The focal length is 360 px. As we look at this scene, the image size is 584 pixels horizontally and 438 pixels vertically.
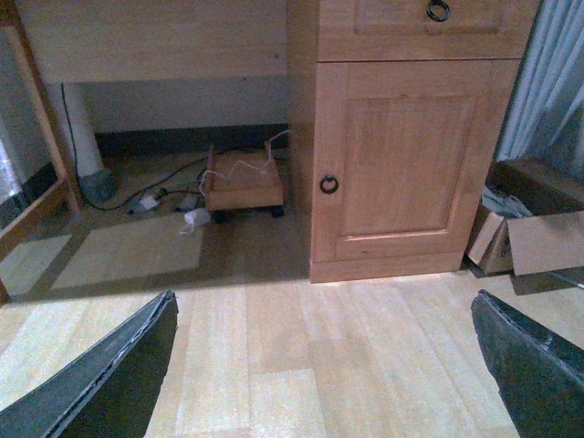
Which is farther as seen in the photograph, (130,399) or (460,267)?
(460,267)

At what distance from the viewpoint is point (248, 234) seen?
3.795ft

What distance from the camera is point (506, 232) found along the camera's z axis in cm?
84.6

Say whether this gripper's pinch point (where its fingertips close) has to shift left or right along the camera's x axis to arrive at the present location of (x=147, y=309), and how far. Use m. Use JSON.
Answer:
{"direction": "left", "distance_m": 0.043}

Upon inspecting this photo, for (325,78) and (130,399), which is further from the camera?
(325,78)

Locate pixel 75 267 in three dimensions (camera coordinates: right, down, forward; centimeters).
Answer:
(-61.9, 12.7, 102.8)

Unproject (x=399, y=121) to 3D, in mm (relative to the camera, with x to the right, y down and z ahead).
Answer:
(223, -212, 757)

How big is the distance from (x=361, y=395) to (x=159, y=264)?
661mm

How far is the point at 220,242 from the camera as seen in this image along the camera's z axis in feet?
3.703

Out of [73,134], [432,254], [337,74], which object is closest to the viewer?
[337,74]

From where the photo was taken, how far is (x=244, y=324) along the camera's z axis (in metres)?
0.832

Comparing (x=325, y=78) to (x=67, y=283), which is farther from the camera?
(x=67, y=283)

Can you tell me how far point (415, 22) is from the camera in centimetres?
66.2

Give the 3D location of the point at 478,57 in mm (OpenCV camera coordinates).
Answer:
(366, -326, 708)

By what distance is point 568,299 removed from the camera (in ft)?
2.816

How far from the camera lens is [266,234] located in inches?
45.63

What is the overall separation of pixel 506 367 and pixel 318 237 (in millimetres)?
781

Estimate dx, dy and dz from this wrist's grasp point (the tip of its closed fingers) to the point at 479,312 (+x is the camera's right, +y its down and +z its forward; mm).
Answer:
(43, 2, -2)

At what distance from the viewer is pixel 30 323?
84.2 centimetres

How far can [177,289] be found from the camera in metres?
0.939

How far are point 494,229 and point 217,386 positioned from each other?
2.332 feet

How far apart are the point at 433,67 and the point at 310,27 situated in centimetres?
25.5

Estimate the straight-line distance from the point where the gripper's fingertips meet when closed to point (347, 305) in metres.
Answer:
0.812

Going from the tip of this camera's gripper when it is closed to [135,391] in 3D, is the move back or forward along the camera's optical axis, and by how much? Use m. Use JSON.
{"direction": "back", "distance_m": 0.022}

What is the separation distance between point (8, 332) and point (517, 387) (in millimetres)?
1036

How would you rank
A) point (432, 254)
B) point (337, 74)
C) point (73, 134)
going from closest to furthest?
1. point (337, 74)
2. point (432, 254)
3. point (73, 134)

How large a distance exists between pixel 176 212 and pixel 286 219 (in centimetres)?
39.7
